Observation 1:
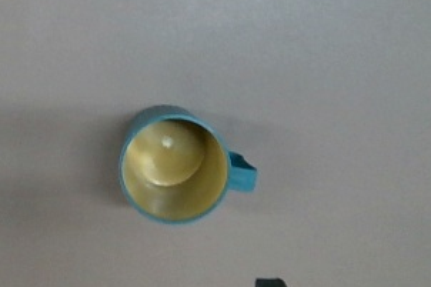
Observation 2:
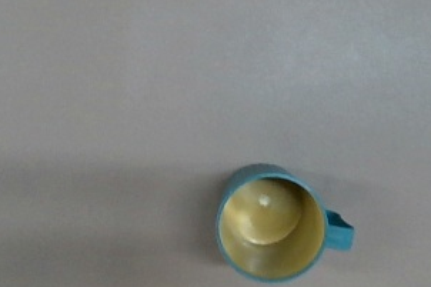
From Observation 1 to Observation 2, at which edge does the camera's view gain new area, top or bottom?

top

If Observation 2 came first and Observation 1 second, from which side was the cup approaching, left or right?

right

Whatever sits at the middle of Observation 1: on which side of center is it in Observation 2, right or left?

right

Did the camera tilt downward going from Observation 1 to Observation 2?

no

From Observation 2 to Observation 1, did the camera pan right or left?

right

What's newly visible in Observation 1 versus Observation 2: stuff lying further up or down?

down

